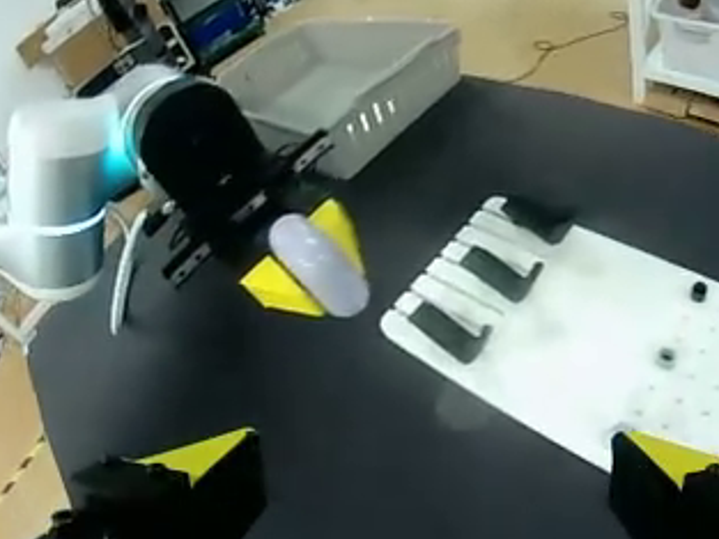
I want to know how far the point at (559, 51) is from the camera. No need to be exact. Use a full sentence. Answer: From the viewpoint of this photo, the point at (559, 51) is 192 cm away.
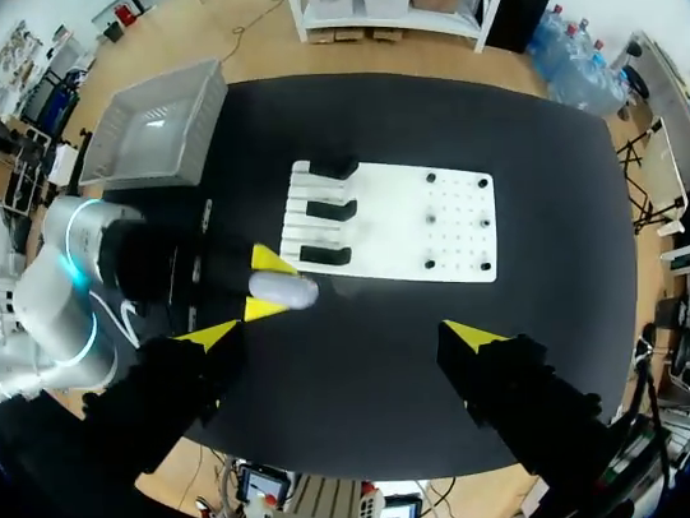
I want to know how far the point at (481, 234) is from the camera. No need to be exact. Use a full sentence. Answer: From the viewpoint of this photo, the point at (481, 234) is 34 cm away.
